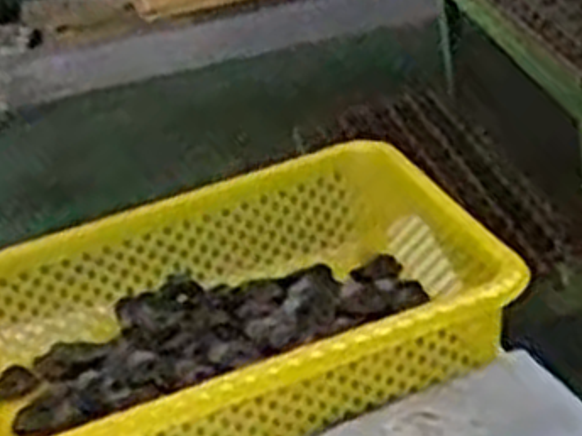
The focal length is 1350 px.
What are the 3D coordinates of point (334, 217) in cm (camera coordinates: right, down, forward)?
(3.3, -0.1, 103.0)

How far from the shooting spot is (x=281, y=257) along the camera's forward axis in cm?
102.2

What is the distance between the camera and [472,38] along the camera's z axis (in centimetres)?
208.4

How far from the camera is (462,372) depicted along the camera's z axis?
2.770 feet

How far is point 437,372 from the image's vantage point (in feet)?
2.757

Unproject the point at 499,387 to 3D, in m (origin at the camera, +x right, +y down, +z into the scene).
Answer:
(0.129, 0.105, 0.827)

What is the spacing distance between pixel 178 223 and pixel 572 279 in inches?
27.18

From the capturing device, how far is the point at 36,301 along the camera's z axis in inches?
38.49

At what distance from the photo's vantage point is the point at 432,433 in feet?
2.613

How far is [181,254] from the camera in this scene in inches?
39.34

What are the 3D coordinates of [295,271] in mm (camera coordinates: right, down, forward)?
(4, 40, 1023)

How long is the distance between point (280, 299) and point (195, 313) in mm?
62

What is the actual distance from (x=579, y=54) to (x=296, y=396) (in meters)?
1.523

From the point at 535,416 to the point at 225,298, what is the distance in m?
0.270

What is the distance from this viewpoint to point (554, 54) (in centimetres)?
218.4

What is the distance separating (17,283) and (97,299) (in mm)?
56

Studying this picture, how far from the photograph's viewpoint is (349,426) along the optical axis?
2.684ft
